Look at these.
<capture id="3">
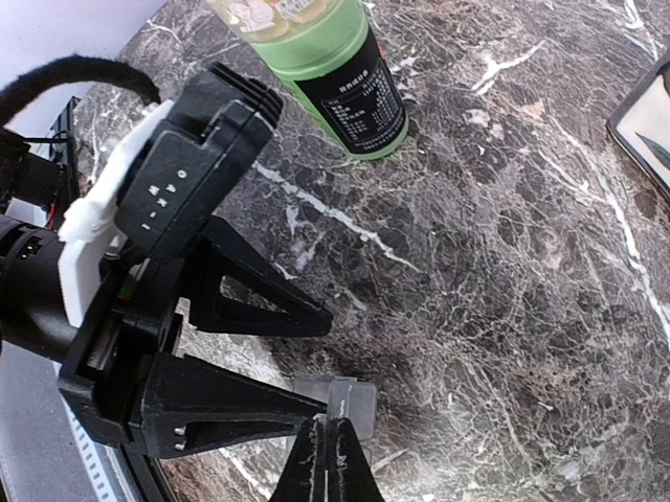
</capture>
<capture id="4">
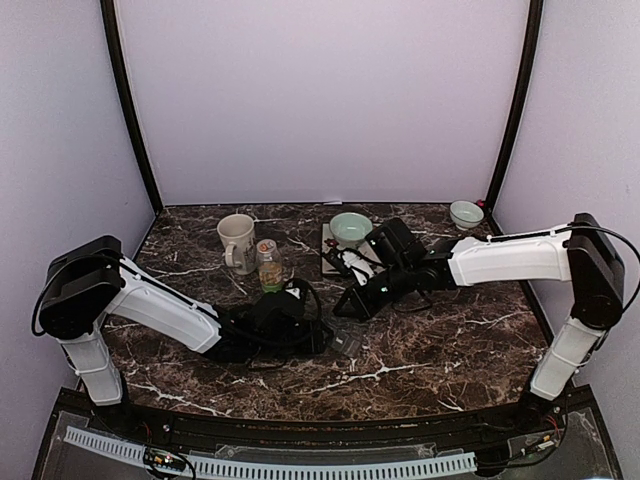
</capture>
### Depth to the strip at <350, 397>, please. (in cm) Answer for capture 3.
11.7 cm

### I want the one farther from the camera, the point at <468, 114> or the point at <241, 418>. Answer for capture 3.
the point at <468, 114>

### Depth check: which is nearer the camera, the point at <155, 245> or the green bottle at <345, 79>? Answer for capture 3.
the point at <155, 245>

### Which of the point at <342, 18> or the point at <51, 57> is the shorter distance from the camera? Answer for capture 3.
the point at <342, 18>

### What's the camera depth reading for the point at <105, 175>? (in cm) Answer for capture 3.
7.5 cm

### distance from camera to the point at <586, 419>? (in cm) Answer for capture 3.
13.1 cm

